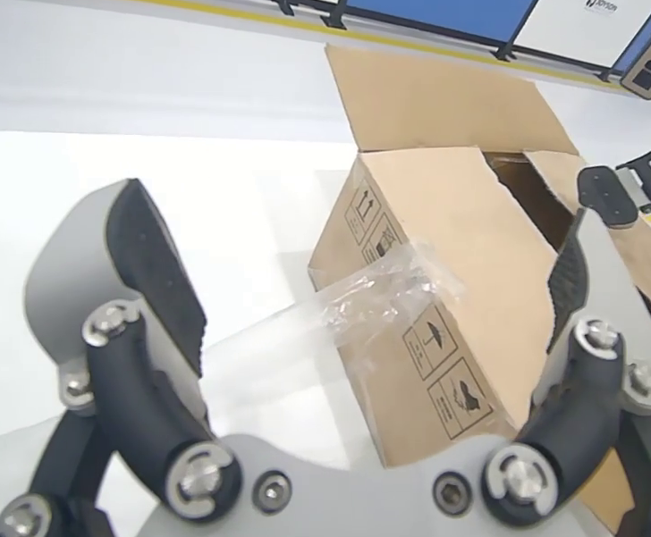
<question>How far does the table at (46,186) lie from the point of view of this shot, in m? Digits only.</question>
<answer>0.42</answer>
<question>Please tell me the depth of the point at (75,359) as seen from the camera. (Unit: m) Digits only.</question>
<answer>0.08</answer>
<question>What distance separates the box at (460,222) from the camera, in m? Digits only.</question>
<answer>0.31</answer>
